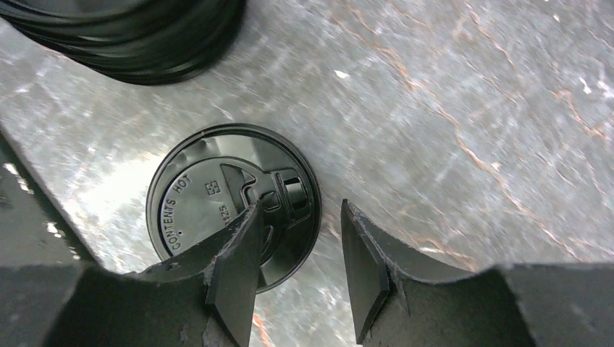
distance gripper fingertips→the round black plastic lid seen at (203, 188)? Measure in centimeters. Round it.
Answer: 5 cm
